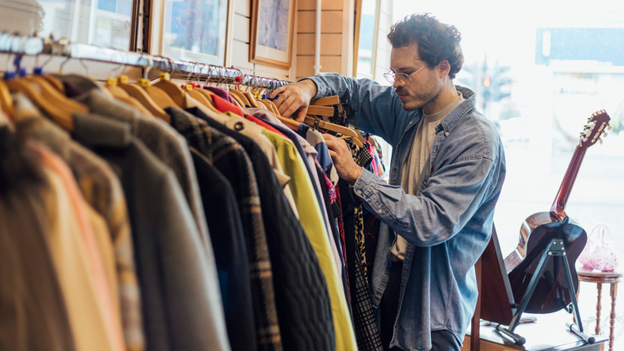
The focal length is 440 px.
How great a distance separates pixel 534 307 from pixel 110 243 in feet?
7.38

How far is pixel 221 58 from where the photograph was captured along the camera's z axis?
189 cm

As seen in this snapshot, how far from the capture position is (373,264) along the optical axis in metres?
1.43

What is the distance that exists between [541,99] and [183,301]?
375 centimetres

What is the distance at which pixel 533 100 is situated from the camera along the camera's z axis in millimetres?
3557

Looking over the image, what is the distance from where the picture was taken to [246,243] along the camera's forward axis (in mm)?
651

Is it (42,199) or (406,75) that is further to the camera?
(406,75)

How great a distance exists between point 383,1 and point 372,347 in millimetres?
2893

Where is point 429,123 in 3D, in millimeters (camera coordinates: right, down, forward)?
(419, -185, 1565)

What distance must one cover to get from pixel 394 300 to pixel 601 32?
10.4 feet

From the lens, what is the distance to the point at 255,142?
71 centimetres

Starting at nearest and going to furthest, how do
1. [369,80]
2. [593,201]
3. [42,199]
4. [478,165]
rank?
[42,199] → [478,165] → [369,80] → [593,201]

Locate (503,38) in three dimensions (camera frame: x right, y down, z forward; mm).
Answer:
(1547, -1102, 3523)

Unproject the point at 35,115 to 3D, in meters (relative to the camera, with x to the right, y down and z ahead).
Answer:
(-0.28, -0.06, 0.45)

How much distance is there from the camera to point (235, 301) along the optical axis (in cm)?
58

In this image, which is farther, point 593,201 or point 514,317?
point 593,201

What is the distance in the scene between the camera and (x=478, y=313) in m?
1.93

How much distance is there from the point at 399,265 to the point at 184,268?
1.09m

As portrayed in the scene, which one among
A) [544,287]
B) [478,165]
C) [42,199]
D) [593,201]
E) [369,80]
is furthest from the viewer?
[593,201]

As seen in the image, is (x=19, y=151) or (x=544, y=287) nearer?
(x=19, y=151)

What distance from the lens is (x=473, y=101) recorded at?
57.7 inches

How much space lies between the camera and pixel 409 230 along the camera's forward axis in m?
1.20

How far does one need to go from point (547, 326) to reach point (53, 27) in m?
2.42
